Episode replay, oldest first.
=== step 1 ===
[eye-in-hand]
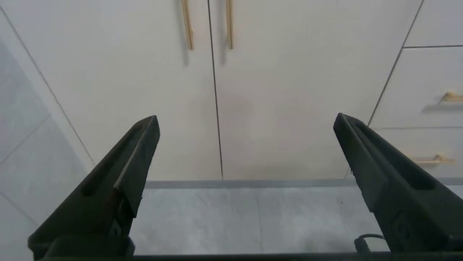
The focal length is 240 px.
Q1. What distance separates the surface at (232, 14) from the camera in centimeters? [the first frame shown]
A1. 47

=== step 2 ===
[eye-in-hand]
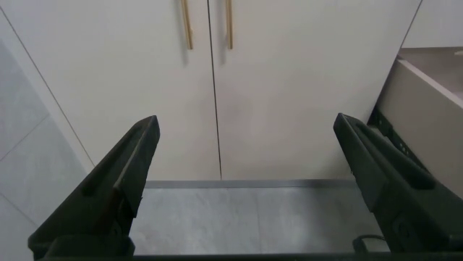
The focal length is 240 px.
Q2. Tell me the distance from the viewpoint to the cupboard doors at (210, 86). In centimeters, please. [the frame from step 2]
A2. 57

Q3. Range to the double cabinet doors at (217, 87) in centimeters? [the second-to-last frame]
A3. 57

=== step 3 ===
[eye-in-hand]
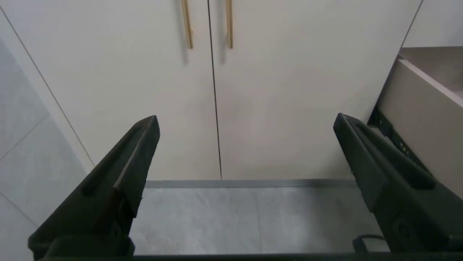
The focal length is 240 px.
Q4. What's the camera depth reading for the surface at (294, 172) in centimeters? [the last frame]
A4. 78

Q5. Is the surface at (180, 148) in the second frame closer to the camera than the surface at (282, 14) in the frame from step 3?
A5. no

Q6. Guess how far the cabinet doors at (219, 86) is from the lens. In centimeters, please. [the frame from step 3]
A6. 57

